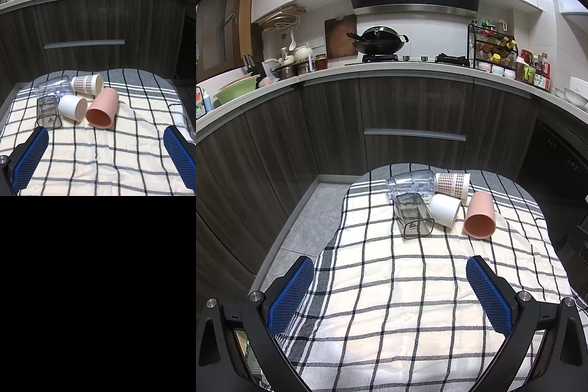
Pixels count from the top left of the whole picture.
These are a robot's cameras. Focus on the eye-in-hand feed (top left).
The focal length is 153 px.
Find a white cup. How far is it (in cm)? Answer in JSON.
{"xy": [72, 108], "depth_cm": 39.2}
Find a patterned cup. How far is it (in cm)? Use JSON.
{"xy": [87, 83], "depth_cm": 47.4}
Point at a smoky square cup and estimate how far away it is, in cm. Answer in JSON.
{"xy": [49, 114], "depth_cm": 37.4}
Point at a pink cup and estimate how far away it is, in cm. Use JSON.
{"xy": [102, 108], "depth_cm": 37.0}
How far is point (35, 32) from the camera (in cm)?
97.6
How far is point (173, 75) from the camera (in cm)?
115.0
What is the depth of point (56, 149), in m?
0.354
